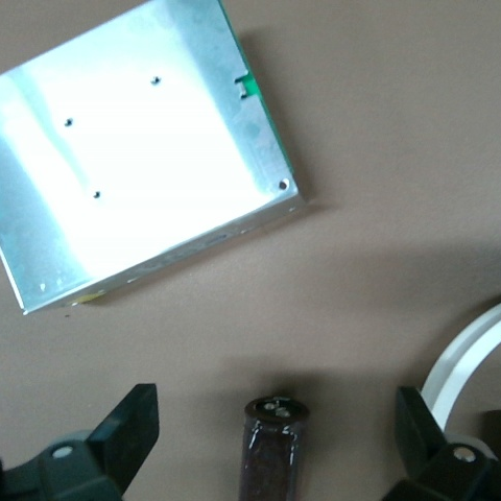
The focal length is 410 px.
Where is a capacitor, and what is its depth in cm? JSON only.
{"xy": [271, 447], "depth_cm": 17.6}
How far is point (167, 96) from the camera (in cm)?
16.6
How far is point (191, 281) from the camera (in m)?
0.205
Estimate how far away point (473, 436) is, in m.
0.191
